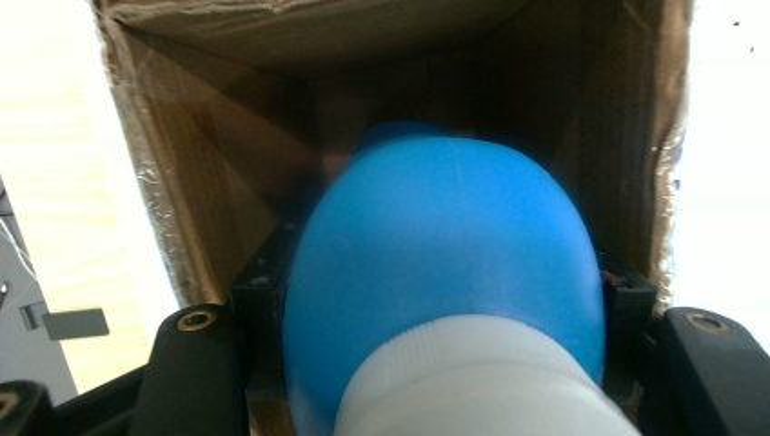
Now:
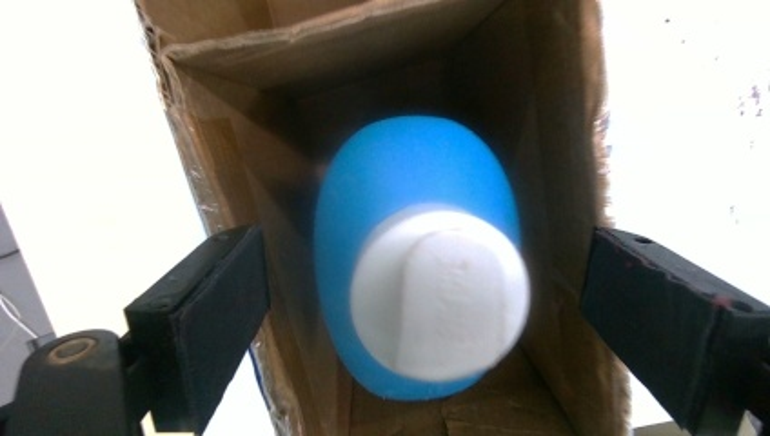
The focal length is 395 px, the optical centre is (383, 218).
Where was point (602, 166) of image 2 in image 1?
[664, 206]
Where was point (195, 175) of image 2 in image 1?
[146, 172]
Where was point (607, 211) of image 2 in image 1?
[665, 265]
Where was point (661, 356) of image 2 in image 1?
on the gripper
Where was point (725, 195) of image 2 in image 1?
out of view
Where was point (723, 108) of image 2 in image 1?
out of view
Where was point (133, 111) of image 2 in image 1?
hidden
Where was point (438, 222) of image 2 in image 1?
moved
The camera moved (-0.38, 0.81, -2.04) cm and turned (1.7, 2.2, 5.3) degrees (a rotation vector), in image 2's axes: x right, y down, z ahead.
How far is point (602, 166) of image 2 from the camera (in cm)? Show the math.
Same point in image 1: (664, 206)
Lens distortion: small
Without the rotation = (664, 206) rotated by (-1.7, -2.2, -5.3) degrees = (640, 193)
Shift in x = 640 - 602 = 38 px
Pixels from centre = 640 - 383 = 257 px
Depth = (focal length × move right - pixels from centre × move ahead) / shift = (395 × (-0.38) - 257 × (-2.04)) / 38 = (-150.1 - (-524.28)) / 38 = 374.18 / 38 = 9.8 cm
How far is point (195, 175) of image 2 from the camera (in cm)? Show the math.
Same point in image 1: (146, 172)
Lens distortion: small
Without the rotation = (146, 172) rotated by (-1.7, -2.2, -5.3) degrees = (123, 206)
Shift in x = 123 - 195 = -72 px
Pixels from centre = 123 - 383 = -260 px
Depth = (focal length × move right - pixels from centre × move ahead) / shift = (395 × (-0.38) - (-260) × (-2.04)) / (-72) = (-150.1 - 530.4) / (-72) = -680.5 / (-72) = 9.5 cm
